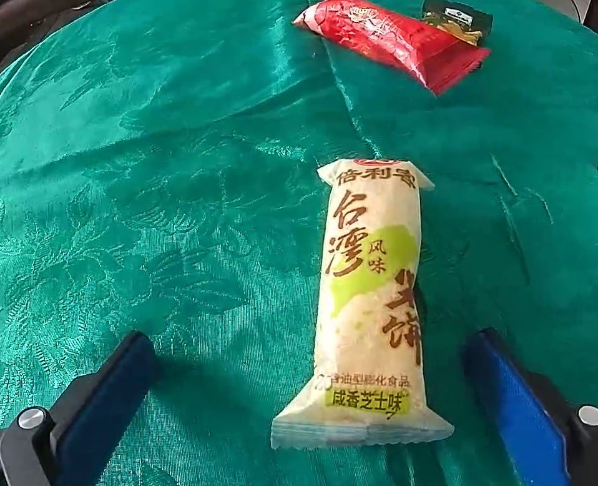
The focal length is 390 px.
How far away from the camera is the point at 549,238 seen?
0.426ft

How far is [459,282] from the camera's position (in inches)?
4.75

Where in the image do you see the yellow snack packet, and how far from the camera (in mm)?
[367,300], 90 mm

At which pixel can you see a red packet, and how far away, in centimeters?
(392,40), 16.4 centimeters

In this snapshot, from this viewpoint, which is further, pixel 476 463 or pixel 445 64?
pixel 445 64

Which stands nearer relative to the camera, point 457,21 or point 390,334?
point 390,334

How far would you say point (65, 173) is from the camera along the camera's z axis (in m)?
0.158

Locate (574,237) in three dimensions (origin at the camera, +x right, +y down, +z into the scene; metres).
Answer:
(0.114, -0.001, 0.129)

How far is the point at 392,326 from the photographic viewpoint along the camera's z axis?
8.6 cm

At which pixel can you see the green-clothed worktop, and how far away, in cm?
(95,190), 15.1 cm

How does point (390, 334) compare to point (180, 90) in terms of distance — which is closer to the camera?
point (390, 334)

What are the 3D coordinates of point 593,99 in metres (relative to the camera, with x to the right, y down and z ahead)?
(0.200, -0.097, 0.190)

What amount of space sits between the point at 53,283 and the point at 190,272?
0.058 meters

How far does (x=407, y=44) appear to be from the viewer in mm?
157

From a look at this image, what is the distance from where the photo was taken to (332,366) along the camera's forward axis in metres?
0.084

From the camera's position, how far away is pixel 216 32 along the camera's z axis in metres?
0.231

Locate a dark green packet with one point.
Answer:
(457, 19)

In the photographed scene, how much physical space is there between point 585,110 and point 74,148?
0.299m

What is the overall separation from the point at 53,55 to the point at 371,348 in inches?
12.64

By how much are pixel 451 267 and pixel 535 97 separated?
146 mm

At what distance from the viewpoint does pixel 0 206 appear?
148 millimetres
